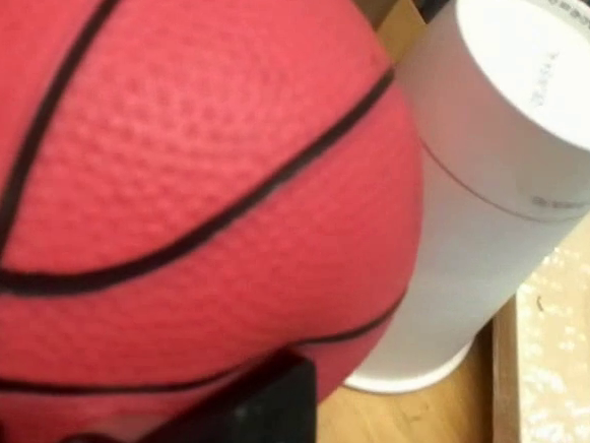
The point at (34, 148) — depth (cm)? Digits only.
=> 9.6
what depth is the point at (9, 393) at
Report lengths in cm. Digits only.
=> 10.5
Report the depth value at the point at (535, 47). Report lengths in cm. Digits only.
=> 17.7
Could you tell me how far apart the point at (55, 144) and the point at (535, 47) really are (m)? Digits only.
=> 0.124
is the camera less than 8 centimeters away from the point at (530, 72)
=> Nope
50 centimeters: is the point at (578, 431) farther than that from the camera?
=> Nope
